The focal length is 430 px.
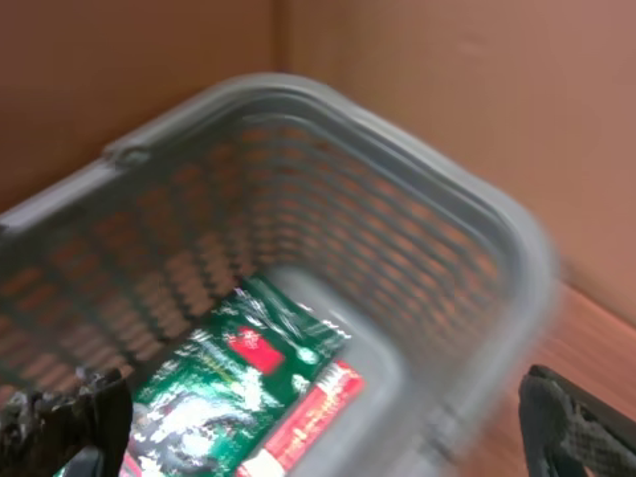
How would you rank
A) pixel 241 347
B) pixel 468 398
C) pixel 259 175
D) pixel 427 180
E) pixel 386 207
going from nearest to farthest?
pixel 468 398, pixel 427 180, pixel 386 207, pixel 259 175, pixel 241 347

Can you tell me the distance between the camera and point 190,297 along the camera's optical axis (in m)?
0.45

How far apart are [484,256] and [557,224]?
0.30 m

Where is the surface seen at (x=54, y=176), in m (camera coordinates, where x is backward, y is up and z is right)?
(-0.384, 0.055, -0.233)

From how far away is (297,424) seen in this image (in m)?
0.44

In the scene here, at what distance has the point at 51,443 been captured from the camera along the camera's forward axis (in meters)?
0.07

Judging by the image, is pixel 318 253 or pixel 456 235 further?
pixel 318 253

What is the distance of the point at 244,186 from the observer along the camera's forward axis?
412 mm

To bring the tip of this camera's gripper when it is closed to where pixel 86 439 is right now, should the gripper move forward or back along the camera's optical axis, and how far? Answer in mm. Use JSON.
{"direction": "back", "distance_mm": 20}

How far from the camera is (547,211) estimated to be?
0.55 meters

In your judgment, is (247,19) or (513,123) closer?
(247,19)

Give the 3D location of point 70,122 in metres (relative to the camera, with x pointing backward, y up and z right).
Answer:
(-0.367, 0.098, -0.209)

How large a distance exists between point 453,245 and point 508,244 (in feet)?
0.17

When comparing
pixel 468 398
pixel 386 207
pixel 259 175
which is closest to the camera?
pixel 468 398

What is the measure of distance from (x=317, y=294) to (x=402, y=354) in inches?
4.78

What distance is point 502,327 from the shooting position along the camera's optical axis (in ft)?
0.87

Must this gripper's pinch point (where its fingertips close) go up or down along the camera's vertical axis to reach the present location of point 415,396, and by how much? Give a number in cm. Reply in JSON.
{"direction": "down", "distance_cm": 12.9}

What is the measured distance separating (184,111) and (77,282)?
15.4cm

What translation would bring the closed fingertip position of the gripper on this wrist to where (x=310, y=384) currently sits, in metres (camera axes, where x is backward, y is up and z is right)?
(-0.369, -0.124, -0.009)

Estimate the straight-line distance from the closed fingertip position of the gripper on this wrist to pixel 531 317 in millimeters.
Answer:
209

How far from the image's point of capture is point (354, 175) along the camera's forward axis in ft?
1.24

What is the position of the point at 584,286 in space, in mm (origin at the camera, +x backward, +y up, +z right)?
(-580, -67, 368)

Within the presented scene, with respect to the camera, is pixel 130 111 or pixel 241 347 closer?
pixel 130 111

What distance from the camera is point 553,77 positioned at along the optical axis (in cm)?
44.9

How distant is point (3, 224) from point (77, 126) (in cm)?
13.8

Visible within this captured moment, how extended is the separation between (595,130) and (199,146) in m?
0.41

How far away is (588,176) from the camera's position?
1.592ft
